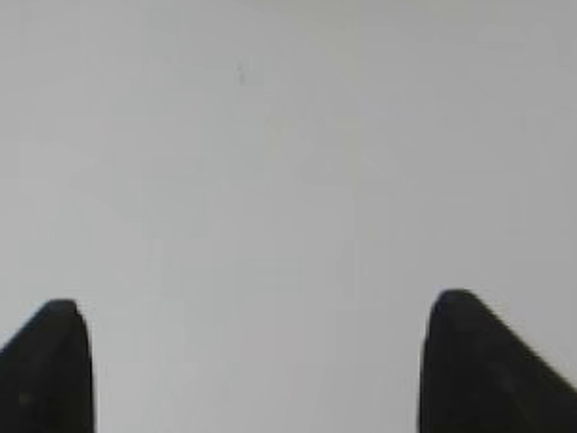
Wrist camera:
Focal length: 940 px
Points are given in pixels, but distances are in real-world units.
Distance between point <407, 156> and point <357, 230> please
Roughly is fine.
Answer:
About 5 centimeters, straight-line.
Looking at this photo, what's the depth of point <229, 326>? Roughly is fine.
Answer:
About 38 centimeters.
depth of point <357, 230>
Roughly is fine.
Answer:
About 40 centimeters from the camera.
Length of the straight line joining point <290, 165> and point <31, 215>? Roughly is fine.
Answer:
They're about 12 centimeters apart.
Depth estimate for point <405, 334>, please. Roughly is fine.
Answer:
I'd say 38 centimeters.
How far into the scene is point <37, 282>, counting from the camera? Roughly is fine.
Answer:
Estimated at 40 centimeters.
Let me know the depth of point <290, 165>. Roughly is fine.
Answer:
About 43 centimeters from the camera.
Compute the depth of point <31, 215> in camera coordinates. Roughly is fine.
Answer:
Its depth is about 41 centimeters.
